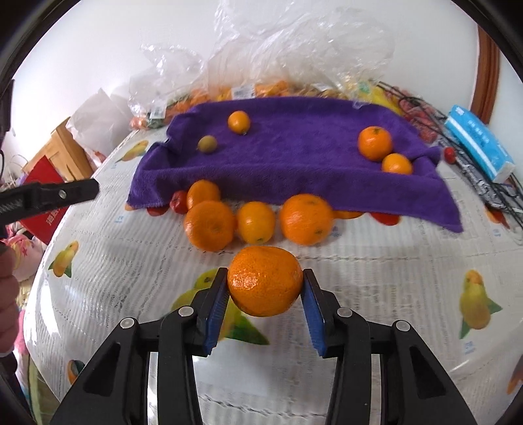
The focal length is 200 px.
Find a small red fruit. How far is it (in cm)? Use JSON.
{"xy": [178, 201], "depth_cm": 18.5}
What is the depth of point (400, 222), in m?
0.164
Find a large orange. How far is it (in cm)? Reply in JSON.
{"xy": [264, 276], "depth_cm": 9.8}
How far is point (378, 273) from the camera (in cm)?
13.8
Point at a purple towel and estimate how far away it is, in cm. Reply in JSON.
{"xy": [300, 144], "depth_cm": 24.8}
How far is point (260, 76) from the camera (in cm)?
30.9
